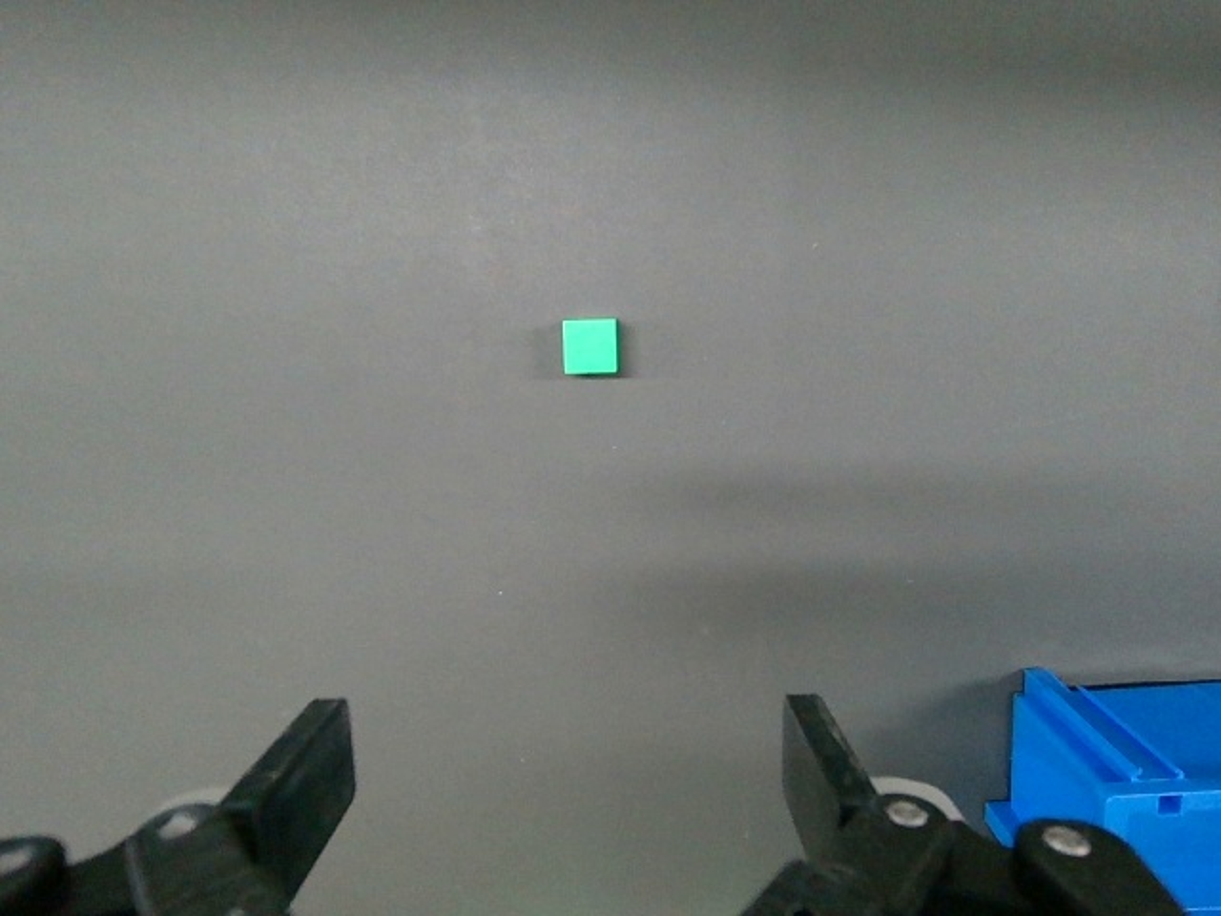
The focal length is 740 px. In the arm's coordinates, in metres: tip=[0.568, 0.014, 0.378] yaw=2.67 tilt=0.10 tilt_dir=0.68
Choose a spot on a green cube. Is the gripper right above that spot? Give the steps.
Green cube: at (594, 344)
Spot straight below the gripper: (623, 457)
Error right in the image ≈ -0.017 m
Error up in the image ≈ 0.082 m
Image right, in the arm's axes = (cos(yaw), sin(yaw)) = (cos(2.67), sin(2.67)) = (-0.891, 0.454)
Image up, in the arm's axes = (-sin(yaw), cos(yaw)) = (-0.454, -0.891)
Move = error right · image right + error up · image up = -0.017 · (-0.891, 0.454) + 0.082 · (-0.454, -0.891) = (-0.022, -0.081) m
Goal = tip + move = (0.568, 0.014) + (-0.022, -0.081) = (0.546, -0.067) m
Distance to move = √((-0.022)² + (-0.081)²) = 0.084 m
Lined up (within 0.02 m)? 0.084 ≥ 0.02, so no
